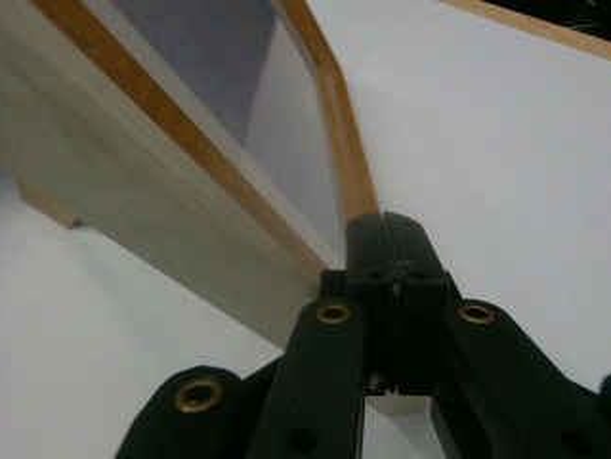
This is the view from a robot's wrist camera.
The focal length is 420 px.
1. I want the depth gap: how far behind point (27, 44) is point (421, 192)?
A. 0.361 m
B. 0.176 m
B
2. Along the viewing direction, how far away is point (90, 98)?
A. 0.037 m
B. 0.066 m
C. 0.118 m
B
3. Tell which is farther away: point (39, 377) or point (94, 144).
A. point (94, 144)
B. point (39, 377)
B
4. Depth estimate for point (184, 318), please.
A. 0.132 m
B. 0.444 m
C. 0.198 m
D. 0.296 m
C
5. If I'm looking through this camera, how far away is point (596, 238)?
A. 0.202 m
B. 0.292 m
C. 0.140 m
A
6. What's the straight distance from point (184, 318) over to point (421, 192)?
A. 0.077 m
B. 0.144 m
B
